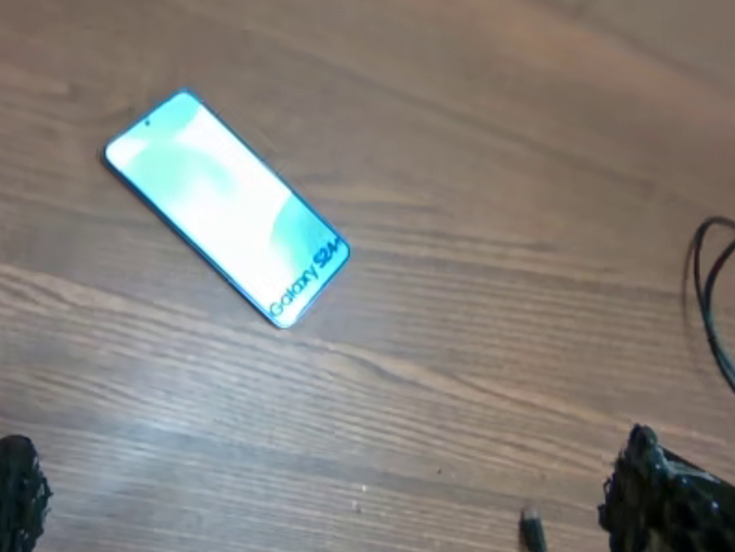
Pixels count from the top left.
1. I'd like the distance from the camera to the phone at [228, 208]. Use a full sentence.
From where the picture was taken, the phone at [228, 208] is about 0.38 m away.
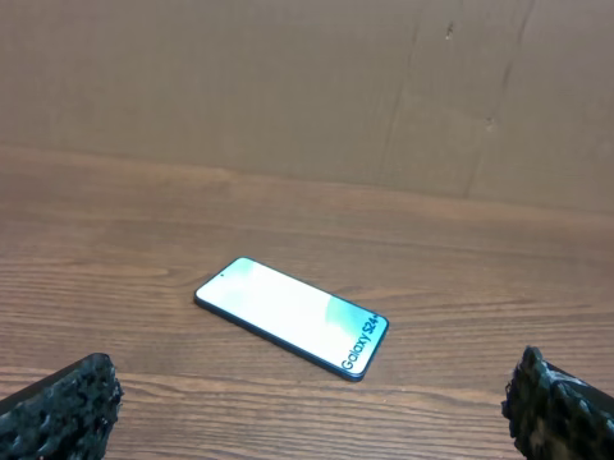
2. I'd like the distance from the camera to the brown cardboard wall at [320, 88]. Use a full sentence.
From where the picture was taken, the brown cardboard wall at [320, 88] is about 0.57 m away.
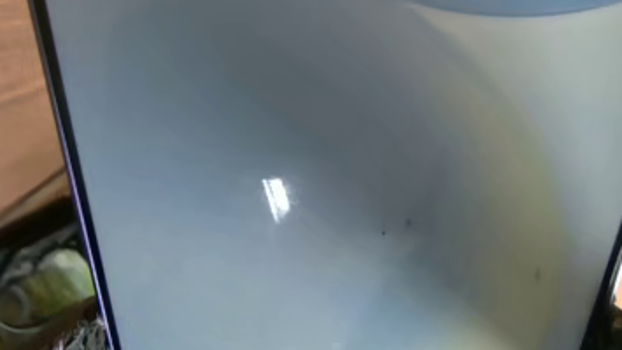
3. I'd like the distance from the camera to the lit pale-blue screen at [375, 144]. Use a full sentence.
From where the picture was taken, the lit pale-blue screen at [375, 144] is about 0.07 m away.
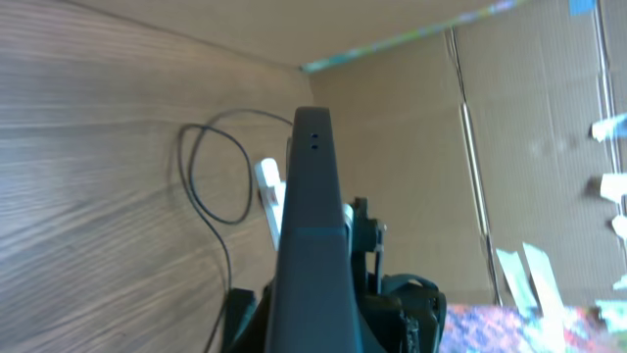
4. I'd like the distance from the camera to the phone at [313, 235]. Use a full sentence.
From where the picture was taken, the phone at [313, 235] is about 0.08 m away.
